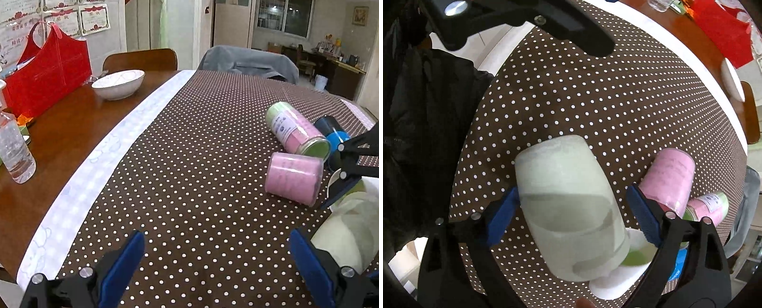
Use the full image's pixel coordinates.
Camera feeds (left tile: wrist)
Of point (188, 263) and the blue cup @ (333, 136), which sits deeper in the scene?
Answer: the blue cup @ (333, 136)
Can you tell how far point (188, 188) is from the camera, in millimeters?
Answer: 258 mm
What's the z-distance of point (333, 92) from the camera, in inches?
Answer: 117.1 in
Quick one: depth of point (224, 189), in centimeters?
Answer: 25.6 cm
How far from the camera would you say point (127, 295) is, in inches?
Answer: 5.8 in
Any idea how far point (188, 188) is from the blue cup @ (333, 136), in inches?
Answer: 10.3 in
